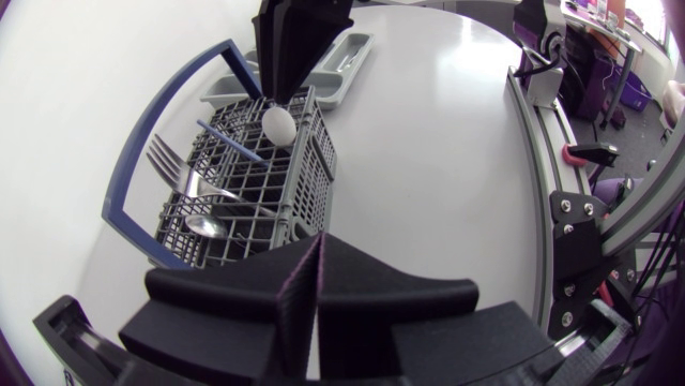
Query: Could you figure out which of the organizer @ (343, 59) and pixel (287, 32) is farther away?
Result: The organizer @ (343, 59)
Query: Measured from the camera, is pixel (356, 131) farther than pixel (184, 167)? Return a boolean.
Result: True
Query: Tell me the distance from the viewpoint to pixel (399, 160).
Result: ~318 mm
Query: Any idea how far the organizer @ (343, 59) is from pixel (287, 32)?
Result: ~415 mm
